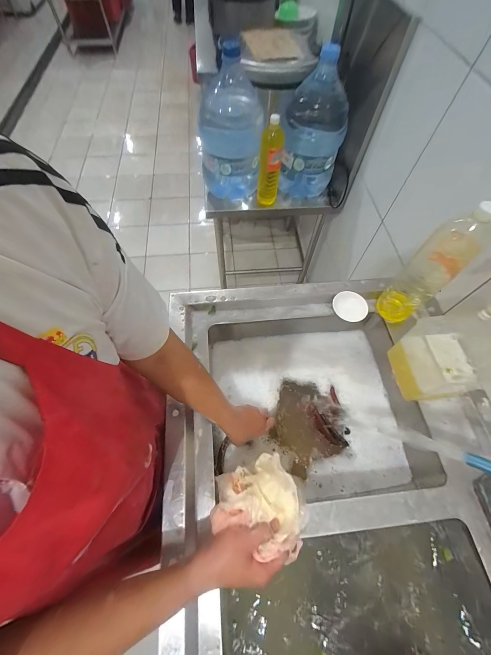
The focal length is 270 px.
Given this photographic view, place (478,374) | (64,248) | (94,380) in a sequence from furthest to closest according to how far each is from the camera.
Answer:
(478,374), (94,380), (64,248)

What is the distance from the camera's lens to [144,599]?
319 mm

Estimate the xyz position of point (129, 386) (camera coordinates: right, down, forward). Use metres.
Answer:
(-0.158, 0.081, 0.366)

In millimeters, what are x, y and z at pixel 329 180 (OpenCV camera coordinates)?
(382, -667, 1216)

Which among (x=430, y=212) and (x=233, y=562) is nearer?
(x=233, y=562)

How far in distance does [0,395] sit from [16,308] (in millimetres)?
59

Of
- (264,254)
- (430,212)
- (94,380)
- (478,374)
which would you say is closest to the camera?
(94,380)

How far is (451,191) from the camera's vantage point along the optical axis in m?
0.820

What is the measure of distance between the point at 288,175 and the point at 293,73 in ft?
1.058

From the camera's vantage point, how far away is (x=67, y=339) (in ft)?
0.718

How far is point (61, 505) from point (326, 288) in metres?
0.672

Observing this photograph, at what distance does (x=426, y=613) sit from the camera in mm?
498

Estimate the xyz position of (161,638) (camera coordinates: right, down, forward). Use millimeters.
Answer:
(-128, 471, 407)

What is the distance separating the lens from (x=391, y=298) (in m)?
0.659

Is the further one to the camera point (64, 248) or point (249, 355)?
point (249, 355)

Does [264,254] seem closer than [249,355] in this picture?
No

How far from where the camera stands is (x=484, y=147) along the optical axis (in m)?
0.684

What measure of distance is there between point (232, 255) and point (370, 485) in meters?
1.603

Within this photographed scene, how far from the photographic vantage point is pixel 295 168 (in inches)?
41.91

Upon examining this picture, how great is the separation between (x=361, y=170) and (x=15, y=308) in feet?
4.353

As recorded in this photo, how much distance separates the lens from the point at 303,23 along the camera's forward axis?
1250 mm

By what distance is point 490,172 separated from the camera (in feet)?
2.367

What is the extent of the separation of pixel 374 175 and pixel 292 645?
142.5 centimetres
